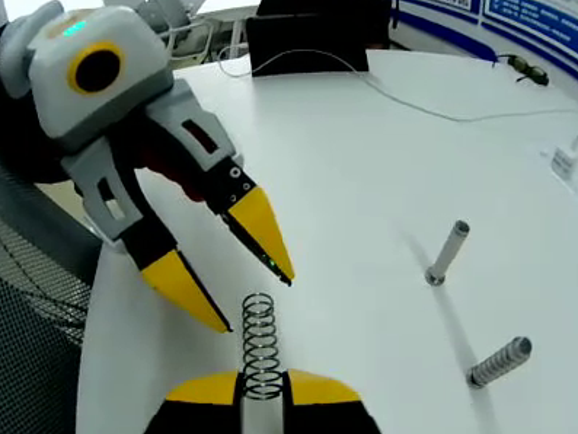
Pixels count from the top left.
> Tell me: pixel <376, 286> or pixel <37, 54>, which is nearer the camera?
pixel <37, 54>
> whats closer to the camera pixel <70, 73> or pixel <159, 388>
pixel <70, 73>
> Distance from camera to pixel <468, 188>: does it exceed 50 centimeters? Reply YES or NO.
NO
> distance camera pixel <224, 379>
Answer in cm. A rough figure will do.
9
